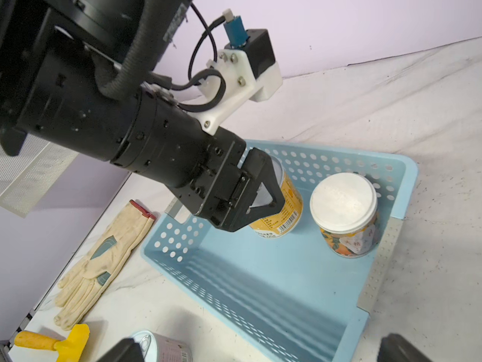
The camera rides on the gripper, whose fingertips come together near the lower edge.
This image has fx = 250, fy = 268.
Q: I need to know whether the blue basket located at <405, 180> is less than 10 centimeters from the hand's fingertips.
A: no
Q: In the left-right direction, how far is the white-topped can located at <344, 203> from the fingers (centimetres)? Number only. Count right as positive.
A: 8.6
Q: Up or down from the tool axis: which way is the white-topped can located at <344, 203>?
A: down
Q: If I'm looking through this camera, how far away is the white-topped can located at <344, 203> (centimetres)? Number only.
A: 25.6
